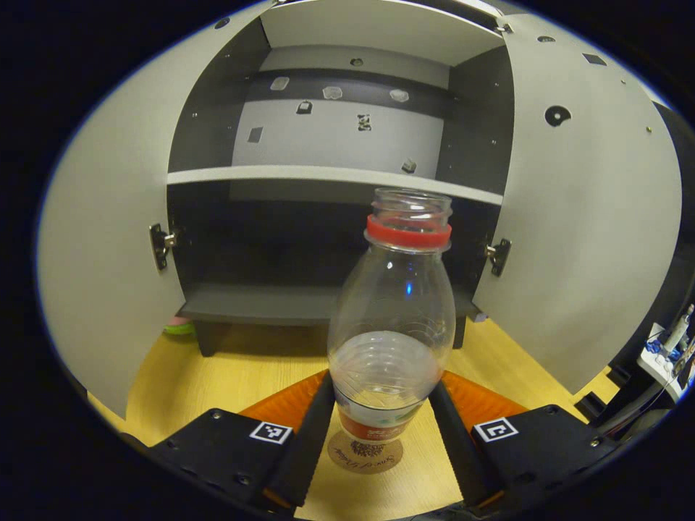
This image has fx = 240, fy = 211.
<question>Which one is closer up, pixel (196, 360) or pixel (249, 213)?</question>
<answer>pixel (196, 360)</answer>
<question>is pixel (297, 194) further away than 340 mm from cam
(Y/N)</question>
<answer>Y.</answer>
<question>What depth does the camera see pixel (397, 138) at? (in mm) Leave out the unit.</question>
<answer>463</answer>
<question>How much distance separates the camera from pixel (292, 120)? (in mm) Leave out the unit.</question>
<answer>420</answer>
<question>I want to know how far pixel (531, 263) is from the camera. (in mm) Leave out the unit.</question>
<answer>215</answer>
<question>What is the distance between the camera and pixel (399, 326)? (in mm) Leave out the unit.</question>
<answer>91</answer>
